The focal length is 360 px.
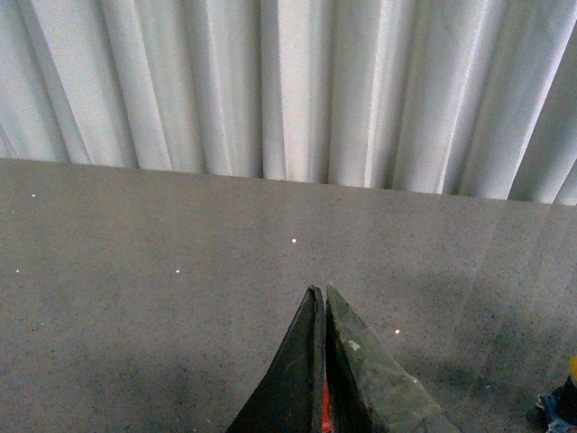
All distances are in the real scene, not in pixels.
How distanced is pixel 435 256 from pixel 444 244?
0.141 ft

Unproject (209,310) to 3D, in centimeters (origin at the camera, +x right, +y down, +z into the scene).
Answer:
(-9.4, 10.6, 43.0)

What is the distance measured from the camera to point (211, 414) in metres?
0.320

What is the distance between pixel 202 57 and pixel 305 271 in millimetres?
404

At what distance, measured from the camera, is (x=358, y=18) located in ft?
1.793

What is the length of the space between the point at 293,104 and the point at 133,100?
0.304 metres

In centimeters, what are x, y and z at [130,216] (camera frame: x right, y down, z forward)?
(-27.2, -0.8, 61.8)

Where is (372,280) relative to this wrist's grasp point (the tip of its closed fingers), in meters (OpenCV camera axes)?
(0.103, 0.057, 0.377)

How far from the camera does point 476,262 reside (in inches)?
20.38

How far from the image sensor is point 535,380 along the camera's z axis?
34.9 centimetres

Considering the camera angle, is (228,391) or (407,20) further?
(407,20)

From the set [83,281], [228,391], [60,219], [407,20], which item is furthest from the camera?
[60,219]

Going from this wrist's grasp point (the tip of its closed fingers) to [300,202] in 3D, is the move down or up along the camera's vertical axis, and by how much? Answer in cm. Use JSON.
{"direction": "up", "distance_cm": 5.7}

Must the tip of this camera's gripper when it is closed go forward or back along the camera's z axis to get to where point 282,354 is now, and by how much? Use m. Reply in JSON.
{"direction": "back", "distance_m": 0.030}

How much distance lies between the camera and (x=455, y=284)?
474 millimetres

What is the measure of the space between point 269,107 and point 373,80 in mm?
186

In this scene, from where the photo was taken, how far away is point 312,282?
0.474m

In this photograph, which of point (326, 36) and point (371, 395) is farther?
point (326, 36)

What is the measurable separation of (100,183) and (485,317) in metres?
0.715

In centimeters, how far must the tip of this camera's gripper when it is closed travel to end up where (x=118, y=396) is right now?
32.1

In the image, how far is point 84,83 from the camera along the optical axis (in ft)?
2.212

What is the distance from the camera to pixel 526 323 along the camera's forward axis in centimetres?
41.4

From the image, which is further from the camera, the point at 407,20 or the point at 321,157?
the point at 321,157

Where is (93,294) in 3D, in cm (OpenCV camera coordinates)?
(-24.7, 9.2, 45.2)

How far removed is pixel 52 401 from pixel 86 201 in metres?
0.422

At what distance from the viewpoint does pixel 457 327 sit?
0.408 meters

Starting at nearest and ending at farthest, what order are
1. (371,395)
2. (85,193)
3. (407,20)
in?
(371,395), (407,20), (85,193)
